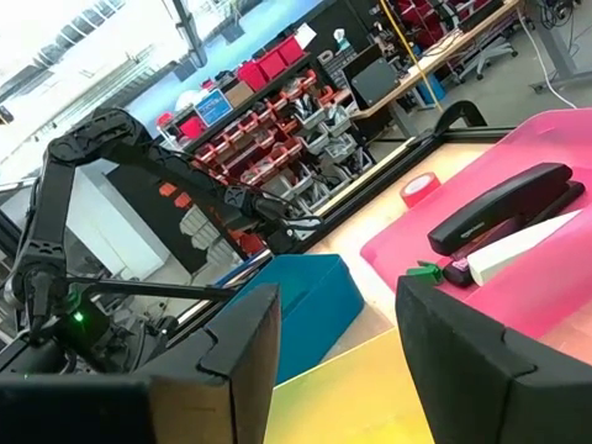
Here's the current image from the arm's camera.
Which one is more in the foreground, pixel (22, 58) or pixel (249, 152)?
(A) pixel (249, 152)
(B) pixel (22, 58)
A
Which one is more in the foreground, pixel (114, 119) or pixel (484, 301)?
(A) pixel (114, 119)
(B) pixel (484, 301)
B
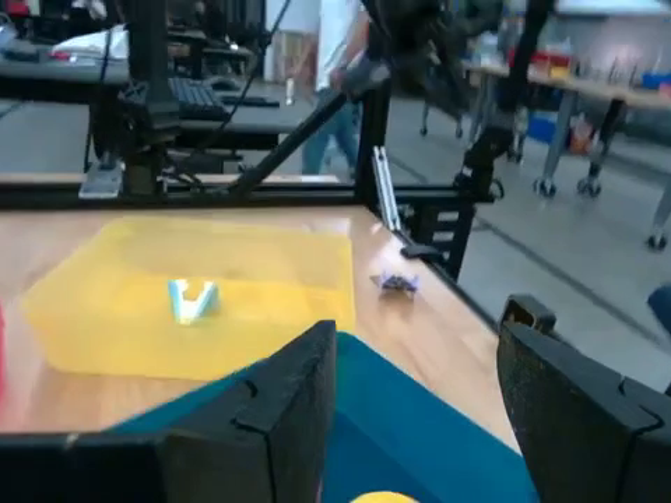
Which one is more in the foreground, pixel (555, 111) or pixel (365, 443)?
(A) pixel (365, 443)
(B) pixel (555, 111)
A
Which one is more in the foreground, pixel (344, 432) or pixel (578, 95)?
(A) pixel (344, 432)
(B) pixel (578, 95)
A
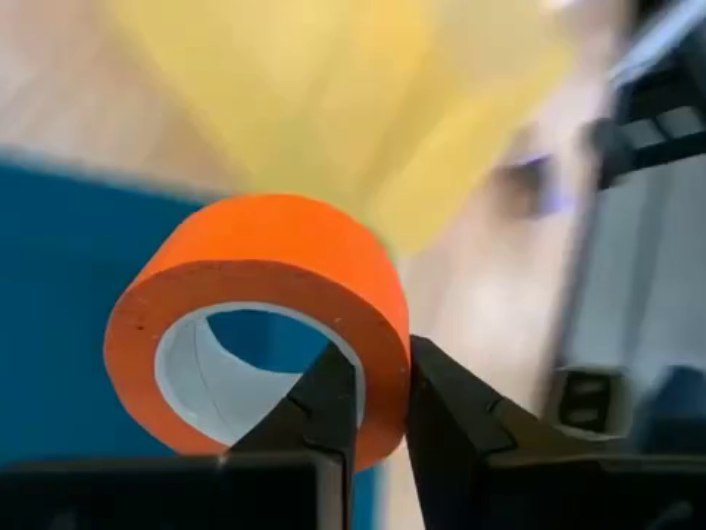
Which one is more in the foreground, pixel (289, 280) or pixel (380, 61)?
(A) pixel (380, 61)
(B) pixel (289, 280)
B
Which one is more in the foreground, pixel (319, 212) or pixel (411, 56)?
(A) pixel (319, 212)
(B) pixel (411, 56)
A
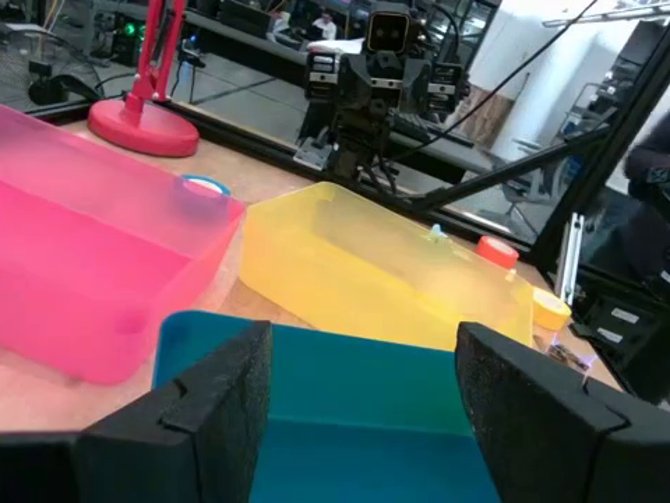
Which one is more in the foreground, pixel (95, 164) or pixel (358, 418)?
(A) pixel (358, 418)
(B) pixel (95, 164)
A
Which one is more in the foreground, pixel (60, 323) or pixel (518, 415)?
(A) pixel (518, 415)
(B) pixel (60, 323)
A
